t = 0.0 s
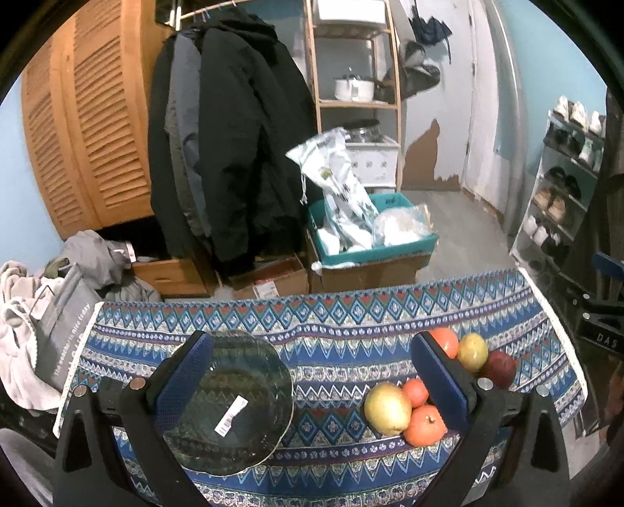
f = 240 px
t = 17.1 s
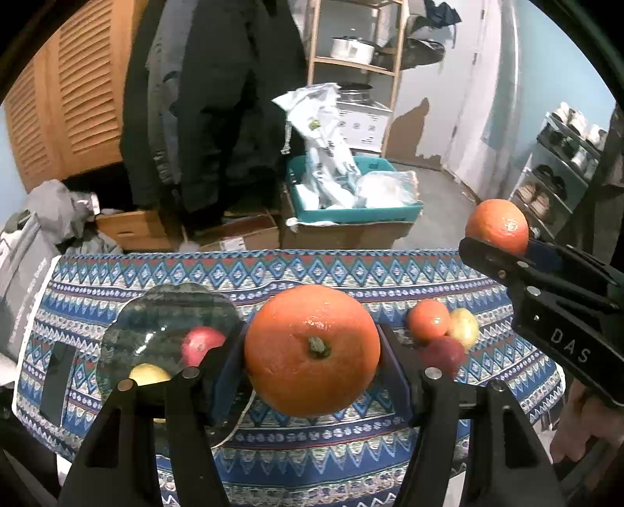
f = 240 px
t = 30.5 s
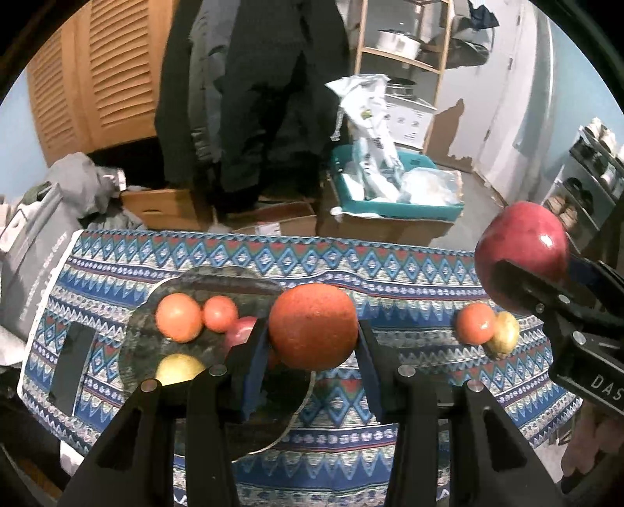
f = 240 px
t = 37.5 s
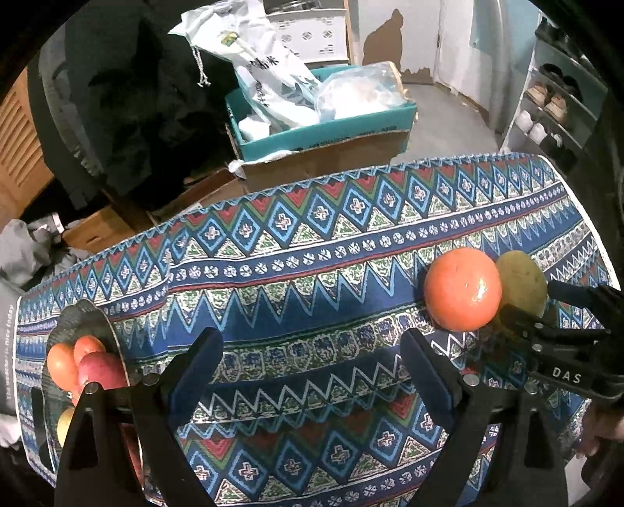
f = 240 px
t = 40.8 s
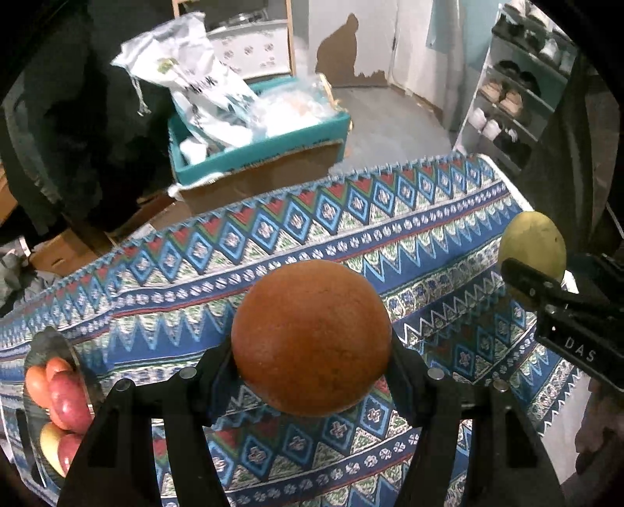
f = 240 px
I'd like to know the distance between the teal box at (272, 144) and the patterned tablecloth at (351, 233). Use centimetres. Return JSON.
{"answer_cm": 24.2}
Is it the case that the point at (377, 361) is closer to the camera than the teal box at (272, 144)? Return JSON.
{"answer": true}
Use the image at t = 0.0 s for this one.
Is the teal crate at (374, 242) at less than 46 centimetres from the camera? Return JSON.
{"answer": false}
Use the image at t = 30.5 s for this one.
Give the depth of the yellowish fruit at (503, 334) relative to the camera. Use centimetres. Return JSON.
{"answer_cm": 26.8}
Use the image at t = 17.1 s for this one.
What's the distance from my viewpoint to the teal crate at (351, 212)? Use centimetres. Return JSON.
{"answer_cm": 56.1}
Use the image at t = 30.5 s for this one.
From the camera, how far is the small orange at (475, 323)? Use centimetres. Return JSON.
{"answer_cm": 28.1}
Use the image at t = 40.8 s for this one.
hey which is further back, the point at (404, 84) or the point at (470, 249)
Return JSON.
{"answer": "point at (404, 84)"}
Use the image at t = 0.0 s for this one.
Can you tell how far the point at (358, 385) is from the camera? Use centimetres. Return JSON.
{"answer_cm": 33.0}
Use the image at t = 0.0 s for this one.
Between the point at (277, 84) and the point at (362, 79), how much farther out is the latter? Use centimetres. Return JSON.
{"answer_cm": 10.7}
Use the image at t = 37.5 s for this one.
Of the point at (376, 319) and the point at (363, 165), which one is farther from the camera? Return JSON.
{"answer": "point at (363, 165)"}
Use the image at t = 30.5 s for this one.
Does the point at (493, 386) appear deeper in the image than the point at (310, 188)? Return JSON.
{"answer": false}
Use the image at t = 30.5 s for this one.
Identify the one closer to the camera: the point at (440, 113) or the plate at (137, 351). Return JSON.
{"answer": "plate at (137, 351)"}
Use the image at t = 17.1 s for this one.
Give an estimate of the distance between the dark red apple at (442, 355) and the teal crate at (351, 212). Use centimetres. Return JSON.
{"answer_cm": 39.2}
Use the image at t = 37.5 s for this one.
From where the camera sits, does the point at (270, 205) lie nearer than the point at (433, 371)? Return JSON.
{"answer": false}
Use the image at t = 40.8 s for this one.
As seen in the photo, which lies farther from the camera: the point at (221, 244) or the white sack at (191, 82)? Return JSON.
{"answer": "white sack at (191, 82)"}
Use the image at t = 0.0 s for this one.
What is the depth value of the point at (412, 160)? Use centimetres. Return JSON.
{"answer_cm": 155.4}
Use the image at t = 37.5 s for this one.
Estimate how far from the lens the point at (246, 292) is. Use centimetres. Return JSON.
{"answer_cm": 19.5}
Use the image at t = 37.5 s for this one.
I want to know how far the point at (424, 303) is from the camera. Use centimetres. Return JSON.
{"answer_cm": 19.1}
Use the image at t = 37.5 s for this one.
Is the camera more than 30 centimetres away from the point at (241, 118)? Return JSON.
{"answer": true}
